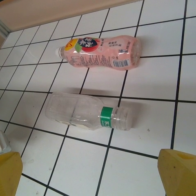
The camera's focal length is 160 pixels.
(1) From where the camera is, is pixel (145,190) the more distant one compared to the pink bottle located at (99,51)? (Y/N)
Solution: N
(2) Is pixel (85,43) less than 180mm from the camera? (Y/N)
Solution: N
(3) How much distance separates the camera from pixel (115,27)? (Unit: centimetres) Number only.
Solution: 43.9
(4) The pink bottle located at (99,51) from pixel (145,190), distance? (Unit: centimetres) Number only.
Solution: 26.1
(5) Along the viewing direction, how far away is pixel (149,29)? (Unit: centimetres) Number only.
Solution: 38.6
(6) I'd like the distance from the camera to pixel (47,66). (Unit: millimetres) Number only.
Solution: 478
